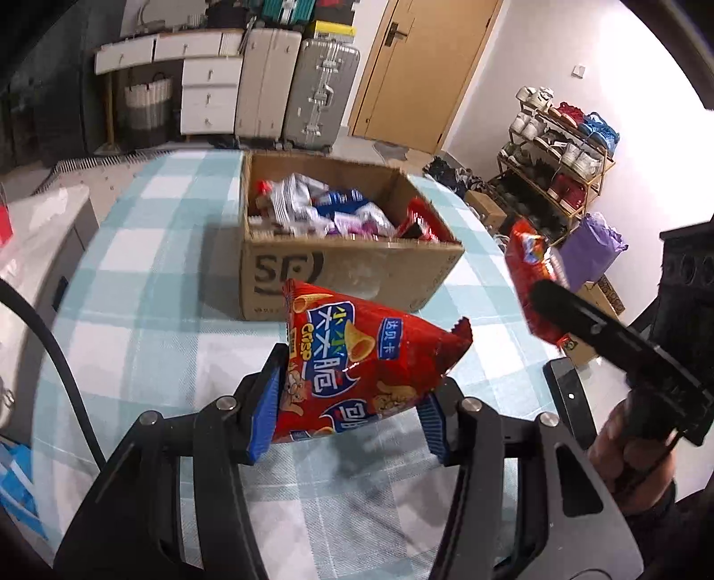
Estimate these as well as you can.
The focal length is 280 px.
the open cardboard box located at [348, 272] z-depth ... 21.9 centimetres.
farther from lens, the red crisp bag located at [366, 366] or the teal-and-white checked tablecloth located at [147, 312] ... The teal-and-white checked tablecloth.
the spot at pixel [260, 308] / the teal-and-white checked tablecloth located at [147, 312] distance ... 12.5 centimetres.
